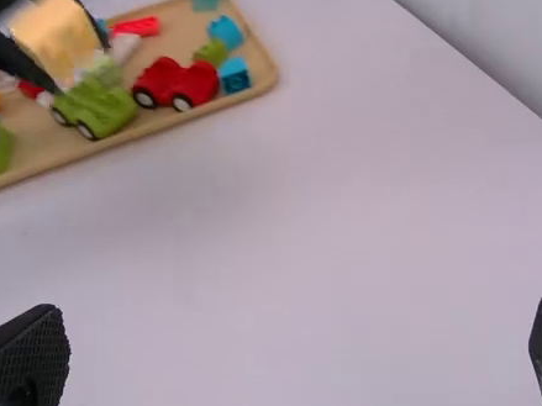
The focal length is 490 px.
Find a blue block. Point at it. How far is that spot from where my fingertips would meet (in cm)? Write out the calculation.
Where the fingertips would meet: at (296, 330), depth ≈ 9.5 cm
Blue block: at (224, 30), depth ≈ 58.9 cm
Ahead = object depth - fingertip depth = 58.9 - 9.5 = 49.4 cm
Right of the fingertips ≈ -8.4 cm
Down from the fingertips ≈ -18.4 cm
Straight-line distance = sqrt(ahead^2 + right^2 + down^2) = sqrt(49.4^2 + (-8.4)^2 + (-18.4)^2) = 53.4 cm
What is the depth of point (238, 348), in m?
0.339
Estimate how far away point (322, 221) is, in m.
0.405
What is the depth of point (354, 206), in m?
0.412
